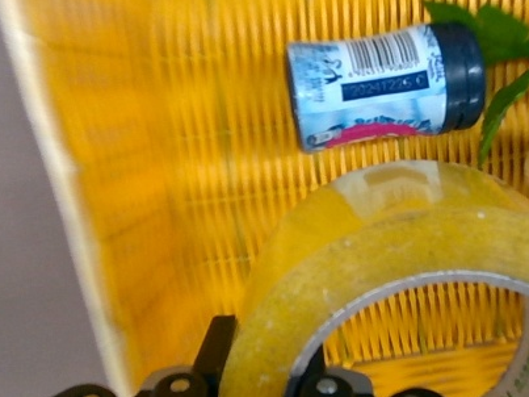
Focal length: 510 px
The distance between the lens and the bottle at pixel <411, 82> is 201 millimetres.
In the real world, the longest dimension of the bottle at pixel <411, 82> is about 77 millimetres.
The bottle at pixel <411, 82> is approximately 42 millimetres in width.
